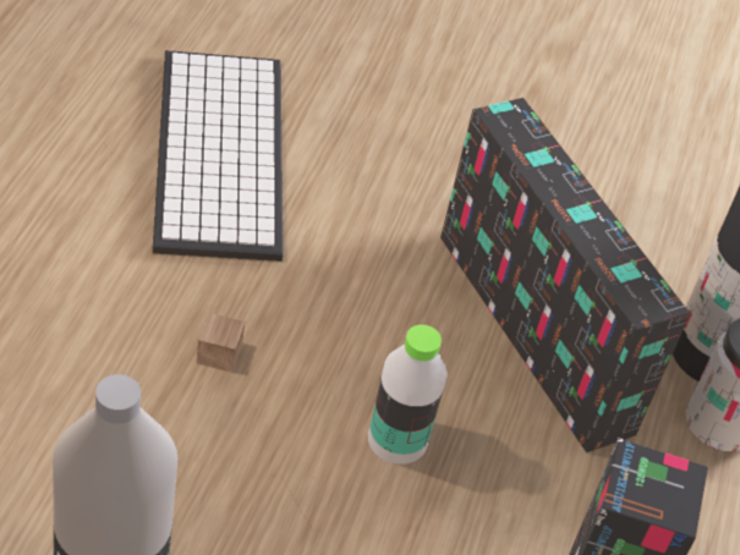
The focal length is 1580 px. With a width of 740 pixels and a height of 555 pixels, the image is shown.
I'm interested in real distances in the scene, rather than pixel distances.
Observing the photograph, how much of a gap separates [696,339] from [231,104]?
56.1 cm

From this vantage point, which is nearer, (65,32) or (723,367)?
(723,367)

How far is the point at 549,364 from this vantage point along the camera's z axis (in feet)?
4.964

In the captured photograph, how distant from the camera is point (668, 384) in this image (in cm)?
156.6

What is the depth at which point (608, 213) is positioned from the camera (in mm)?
1452

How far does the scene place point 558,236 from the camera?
4.721ft

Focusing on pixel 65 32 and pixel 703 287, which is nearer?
pixel 703 287

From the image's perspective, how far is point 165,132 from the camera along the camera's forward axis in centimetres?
168.5

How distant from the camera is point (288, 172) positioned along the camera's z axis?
1.690 metres

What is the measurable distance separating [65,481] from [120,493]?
0.041 meters

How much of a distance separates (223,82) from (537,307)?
18.58 inches

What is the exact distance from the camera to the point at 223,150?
5.506 feet

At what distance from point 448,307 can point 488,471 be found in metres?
0.200

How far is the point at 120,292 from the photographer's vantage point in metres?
1.546

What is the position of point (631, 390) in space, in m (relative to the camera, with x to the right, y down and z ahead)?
(0.239, 0.103, 1.440)

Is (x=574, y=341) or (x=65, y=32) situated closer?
(x=574, y=341)

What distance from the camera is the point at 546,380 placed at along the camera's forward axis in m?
1.527

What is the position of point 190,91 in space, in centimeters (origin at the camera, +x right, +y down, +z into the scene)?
(-19.6, -20.3, 173.0)

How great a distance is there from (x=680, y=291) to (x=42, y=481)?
687 mm

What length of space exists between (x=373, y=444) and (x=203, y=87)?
1.622 feet

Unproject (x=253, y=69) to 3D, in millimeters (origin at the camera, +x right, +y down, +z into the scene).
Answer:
(-129, -232, 1769)
